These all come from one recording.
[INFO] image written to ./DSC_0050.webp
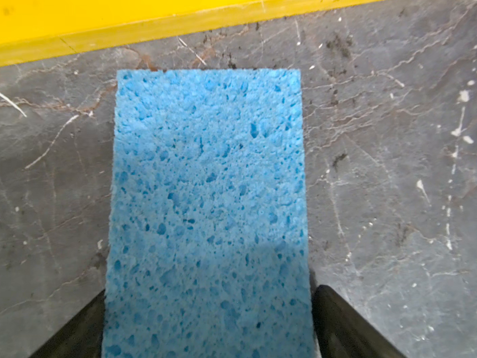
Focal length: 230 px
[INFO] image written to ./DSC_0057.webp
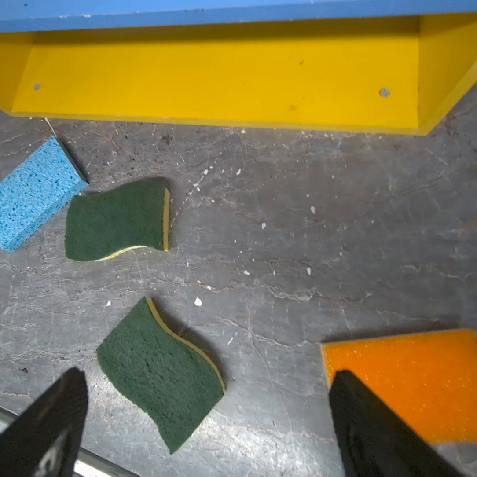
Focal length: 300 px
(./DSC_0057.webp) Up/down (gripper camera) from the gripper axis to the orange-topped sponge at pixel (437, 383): down
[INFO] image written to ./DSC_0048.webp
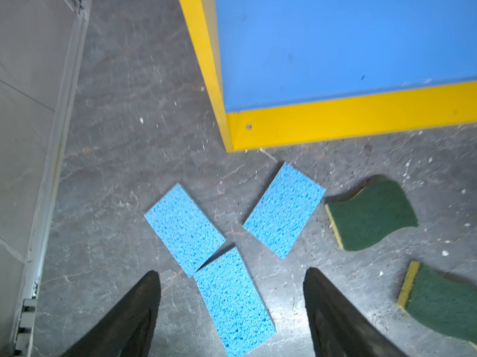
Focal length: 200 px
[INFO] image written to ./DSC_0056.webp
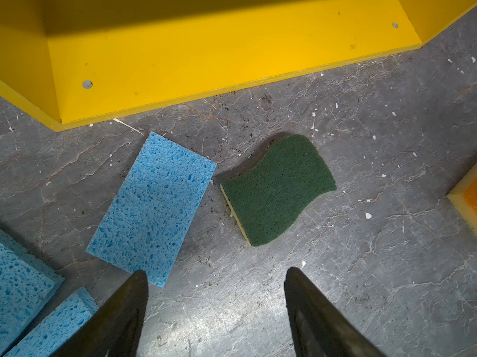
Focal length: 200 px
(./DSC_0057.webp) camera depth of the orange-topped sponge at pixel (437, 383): 225 mm
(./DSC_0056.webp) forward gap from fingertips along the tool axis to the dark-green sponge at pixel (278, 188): 111 mm
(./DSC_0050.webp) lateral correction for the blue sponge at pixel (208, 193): 3 mm left
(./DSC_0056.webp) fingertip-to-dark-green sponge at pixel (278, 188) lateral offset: 62 mm right
